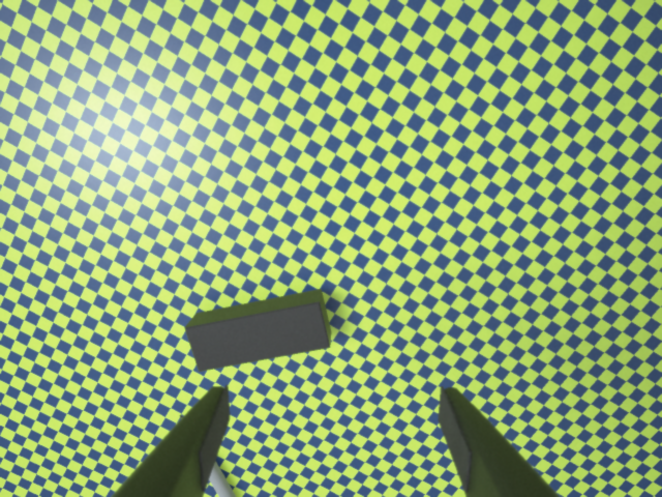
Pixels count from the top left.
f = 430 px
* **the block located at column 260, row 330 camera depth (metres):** 0.251
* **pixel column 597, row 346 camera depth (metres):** 0.274
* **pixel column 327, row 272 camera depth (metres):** 0.265
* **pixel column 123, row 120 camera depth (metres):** 0.245
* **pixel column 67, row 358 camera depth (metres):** 0.285
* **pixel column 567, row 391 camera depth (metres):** 0.282
